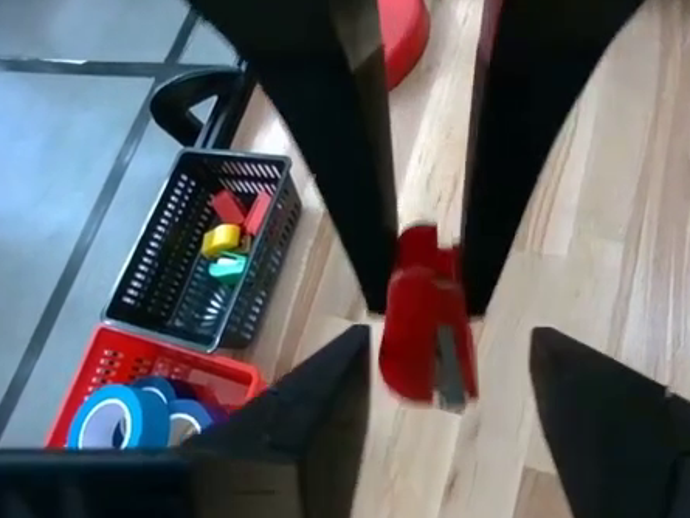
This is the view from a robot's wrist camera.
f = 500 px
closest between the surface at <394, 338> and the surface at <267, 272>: The surface at <394, 338>.
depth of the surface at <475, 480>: 30.1 cm.
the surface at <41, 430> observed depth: 163.9 cm.
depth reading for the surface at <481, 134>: 7.7 cm.
